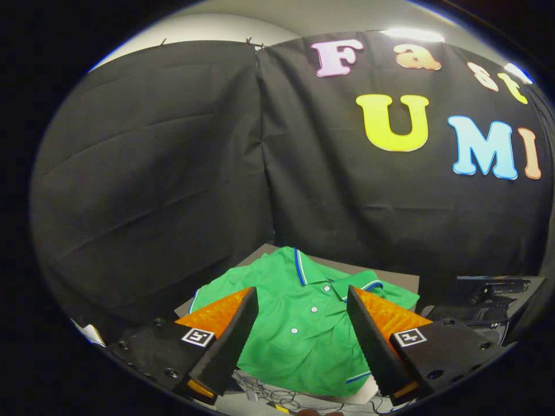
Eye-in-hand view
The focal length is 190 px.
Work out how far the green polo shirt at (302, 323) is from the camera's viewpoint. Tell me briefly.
The depth is 0.210 m.
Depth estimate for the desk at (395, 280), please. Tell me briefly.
About 0.272 m.
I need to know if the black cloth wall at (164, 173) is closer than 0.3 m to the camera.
no
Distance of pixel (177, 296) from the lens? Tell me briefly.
0.688 m or so.
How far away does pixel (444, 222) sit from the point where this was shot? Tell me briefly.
Looks like 0.585 m.
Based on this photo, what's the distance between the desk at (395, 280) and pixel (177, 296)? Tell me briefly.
I'd say 0.856 m.
